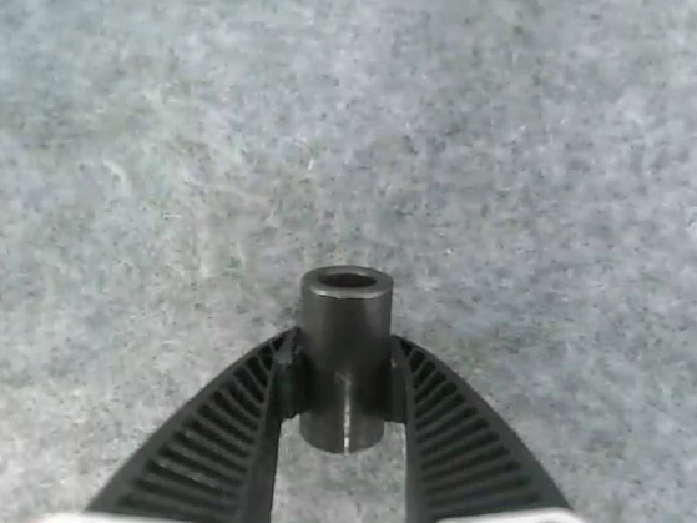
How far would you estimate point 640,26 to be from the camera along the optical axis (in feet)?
0.450

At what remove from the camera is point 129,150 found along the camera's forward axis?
0.487 feet

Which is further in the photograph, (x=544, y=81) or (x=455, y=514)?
(x=544, y=81)

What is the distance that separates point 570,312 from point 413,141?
58 mm

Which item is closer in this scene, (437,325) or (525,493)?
(525,493)

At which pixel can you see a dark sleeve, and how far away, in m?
(346, 316), 0.115 m

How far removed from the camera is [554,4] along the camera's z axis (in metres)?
0.139

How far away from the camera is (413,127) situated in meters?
0.142

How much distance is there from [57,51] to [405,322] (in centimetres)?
11.5

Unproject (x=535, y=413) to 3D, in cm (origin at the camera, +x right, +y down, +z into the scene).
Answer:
(4.6, 3.7, 13.6)

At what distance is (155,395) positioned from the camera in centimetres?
14.6

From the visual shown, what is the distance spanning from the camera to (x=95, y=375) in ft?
0.484

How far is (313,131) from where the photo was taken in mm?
144

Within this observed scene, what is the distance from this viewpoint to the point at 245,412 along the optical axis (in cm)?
10.4

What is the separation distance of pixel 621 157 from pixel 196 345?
0.116m

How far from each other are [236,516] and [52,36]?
13.4 centimetres

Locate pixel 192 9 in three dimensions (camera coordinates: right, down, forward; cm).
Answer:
(-4.0, -6.5, 14.8)
